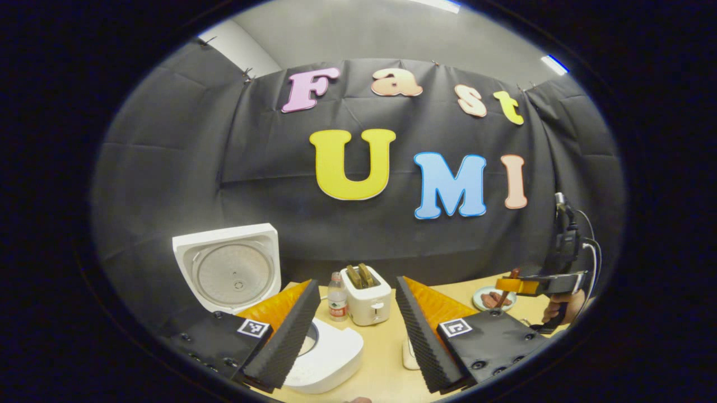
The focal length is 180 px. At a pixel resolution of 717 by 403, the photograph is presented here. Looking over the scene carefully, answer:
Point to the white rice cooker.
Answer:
(330, 358)

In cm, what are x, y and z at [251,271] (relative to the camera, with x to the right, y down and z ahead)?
(-26.8, 18.7, 36.1)

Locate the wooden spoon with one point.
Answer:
[503, 295]

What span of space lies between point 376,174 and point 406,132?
262 millimetres

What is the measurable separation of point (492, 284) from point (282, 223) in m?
1.105

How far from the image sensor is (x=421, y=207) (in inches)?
28.70

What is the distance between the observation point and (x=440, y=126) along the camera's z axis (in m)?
0.686

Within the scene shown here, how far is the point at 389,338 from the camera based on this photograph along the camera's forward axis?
436mm

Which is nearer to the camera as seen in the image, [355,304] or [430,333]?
[430,333]

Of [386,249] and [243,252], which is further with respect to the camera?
[386,249]

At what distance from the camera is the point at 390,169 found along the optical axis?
2.410 feet

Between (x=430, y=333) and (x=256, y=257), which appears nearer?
(x=430, y=333)

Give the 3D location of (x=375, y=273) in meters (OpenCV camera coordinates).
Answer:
(0.065, 0.294, 0.632)

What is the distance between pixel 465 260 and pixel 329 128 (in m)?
0.955

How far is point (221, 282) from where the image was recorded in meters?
0.283

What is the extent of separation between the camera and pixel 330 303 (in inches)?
21.25

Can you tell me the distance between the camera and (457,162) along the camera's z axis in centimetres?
69.3

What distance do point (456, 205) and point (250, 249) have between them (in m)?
0.781

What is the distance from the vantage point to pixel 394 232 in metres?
0.755
